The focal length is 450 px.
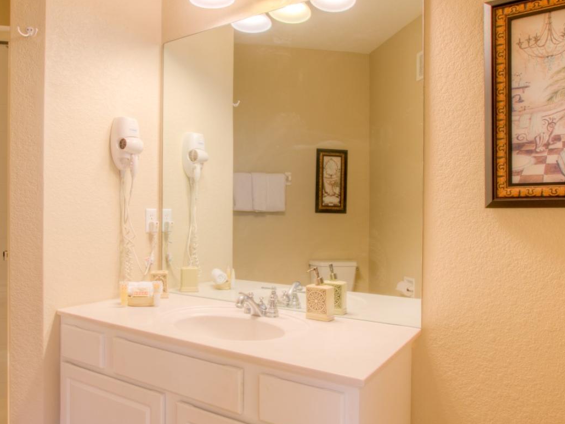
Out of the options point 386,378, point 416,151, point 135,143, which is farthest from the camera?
point 135,143

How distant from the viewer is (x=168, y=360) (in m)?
1.46

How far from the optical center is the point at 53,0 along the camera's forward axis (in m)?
1.72

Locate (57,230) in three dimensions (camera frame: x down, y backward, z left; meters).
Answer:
(0.07, -1.75, 0.92)

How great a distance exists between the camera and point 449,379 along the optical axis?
1.58 m

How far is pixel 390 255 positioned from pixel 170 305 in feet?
3.09

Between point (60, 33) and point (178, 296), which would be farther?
point (178, 296)

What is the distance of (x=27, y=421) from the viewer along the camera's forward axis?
1711mm

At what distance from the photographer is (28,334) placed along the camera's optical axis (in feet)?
5.62

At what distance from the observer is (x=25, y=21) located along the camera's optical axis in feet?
5.55

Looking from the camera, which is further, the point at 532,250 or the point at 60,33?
the point at 60,33

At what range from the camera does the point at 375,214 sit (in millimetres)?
1753

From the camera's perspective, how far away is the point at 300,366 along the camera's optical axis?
1193mm

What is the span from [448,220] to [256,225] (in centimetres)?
79

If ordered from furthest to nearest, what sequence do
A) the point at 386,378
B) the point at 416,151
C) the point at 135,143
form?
the point at 135,143 → the point at 416,151 → the point at 386,378

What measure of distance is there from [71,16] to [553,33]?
1.75 meters

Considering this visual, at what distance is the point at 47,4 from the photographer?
1.70m

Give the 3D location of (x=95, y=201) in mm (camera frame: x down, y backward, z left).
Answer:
(-49, -1915, 825)

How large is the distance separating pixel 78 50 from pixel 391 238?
1.50 m

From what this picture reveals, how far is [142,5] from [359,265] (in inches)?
63.3

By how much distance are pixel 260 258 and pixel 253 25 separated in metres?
1.02

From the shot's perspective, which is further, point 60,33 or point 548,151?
point 60,33

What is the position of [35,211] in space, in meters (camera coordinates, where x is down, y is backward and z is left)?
(0.00, -1.69, 0.97)
